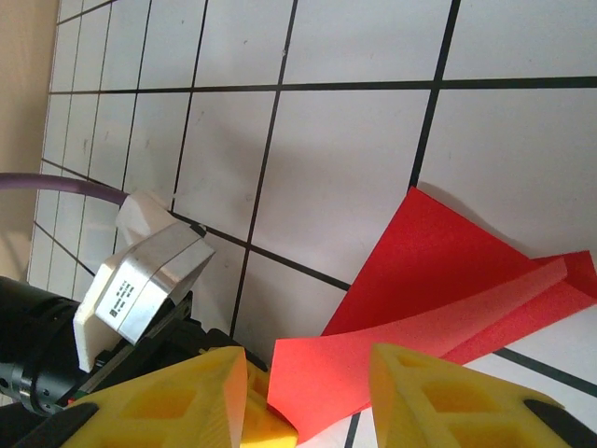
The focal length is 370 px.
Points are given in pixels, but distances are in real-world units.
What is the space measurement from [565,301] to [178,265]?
14.4 cm

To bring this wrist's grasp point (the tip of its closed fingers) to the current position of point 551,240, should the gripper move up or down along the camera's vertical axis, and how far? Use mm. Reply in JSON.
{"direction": "up", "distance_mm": 30}

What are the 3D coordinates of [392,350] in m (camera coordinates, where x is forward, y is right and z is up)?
(0.084, 0.021, -0.028)

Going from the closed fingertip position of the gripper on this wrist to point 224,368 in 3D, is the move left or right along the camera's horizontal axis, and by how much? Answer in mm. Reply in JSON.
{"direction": "left", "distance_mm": 18}

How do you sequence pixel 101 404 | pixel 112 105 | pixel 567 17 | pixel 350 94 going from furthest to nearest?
1. pixel 112 105
2. pixel 350 94
3. pixel 567 17
4. pixel 101 404

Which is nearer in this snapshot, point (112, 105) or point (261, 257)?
point (261, 257)

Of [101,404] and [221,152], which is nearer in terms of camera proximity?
[101,404]

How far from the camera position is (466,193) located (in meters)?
0.150

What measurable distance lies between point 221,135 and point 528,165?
0.634ft

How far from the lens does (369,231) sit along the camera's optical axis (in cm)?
17.9

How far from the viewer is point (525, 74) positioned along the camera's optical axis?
0.137 metres

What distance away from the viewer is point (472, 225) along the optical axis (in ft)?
0.484

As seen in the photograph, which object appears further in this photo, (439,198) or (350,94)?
(350,94)

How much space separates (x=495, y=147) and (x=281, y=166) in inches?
4.60

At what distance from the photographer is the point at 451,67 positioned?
0.156 m

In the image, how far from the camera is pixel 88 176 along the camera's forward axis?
0.433m

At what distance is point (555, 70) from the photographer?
0.131 m

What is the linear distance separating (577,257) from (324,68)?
0.487 feet

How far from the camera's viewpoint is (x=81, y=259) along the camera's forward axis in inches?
17.17

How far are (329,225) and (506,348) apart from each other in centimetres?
9.6

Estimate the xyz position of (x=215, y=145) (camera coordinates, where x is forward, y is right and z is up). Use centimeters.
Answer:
(26.6, -5.9, 6.0)

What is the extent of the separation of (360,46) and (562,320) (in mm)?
151

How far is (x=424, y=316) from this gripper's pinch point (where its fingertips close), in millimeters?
79

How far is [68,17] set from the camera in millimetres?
511

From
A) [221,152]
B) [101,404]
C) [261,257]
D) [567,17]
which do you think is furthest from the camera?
[221,152]

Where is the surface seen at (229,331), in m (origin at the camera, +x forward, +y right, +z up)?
(0.246, -0.046, -0.069)

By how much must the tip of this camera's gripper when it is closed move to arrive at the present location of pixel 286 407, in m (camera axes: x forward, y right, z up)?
(0.083, -0.008, -0.052)
